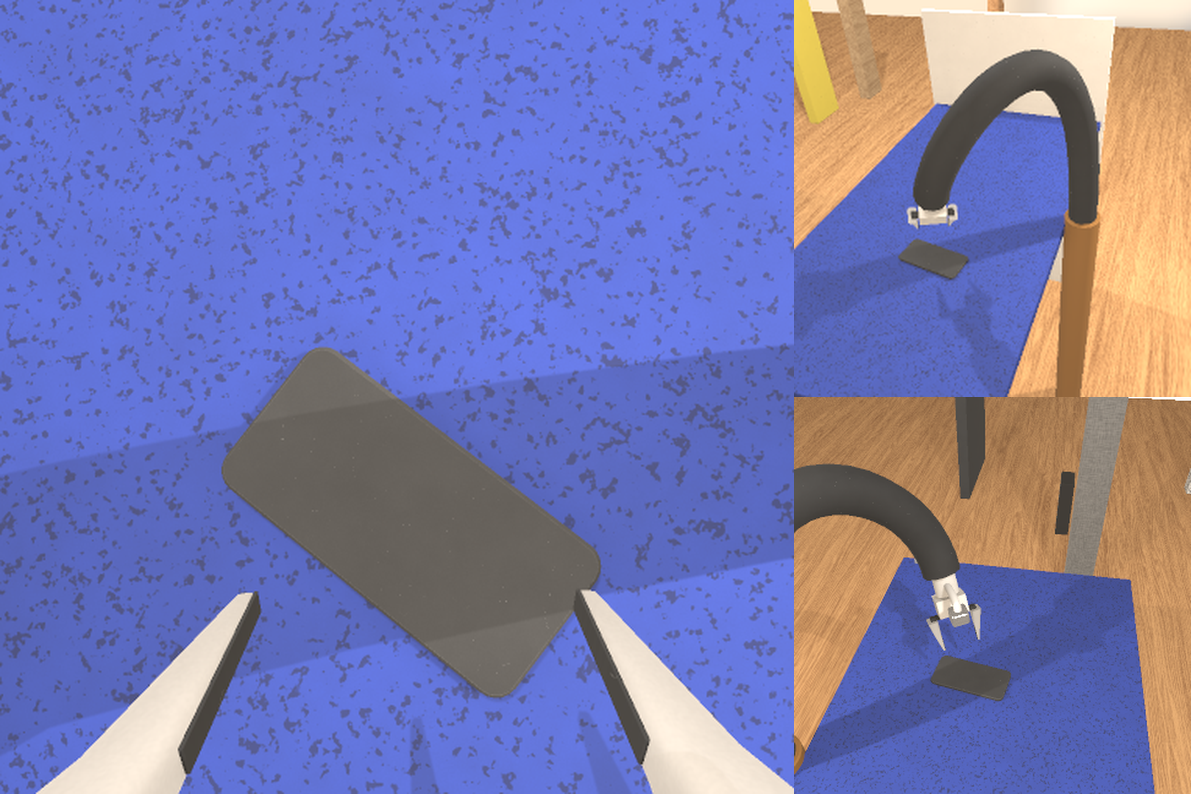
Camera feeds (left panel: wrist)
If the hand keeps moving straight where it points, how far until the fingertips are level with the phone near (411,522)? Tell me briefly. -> The phone near (411,522): 9.0 centimeters.
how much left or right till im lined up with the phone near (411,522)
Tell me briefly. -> 0.4 centimeters left or so.
